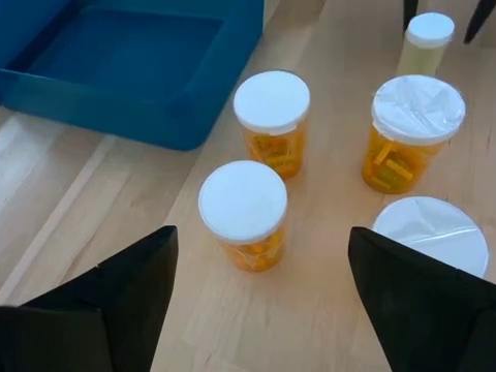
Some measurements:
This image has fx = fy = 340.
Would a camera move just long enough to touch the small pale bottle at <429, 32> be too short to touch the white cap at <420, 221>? no
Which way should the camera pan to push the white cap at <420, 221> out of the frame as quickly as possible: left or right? left
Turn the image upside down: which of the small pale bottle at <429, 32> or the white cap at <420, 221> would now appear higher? the white cap
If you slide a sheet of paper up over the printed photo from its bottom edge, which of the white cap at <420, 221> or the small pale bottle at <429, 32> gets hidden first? the white cap
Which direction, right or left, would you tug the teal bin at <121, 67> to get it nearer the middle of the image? right
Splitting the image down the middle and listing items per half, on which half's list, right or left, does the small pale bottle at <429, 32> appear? right
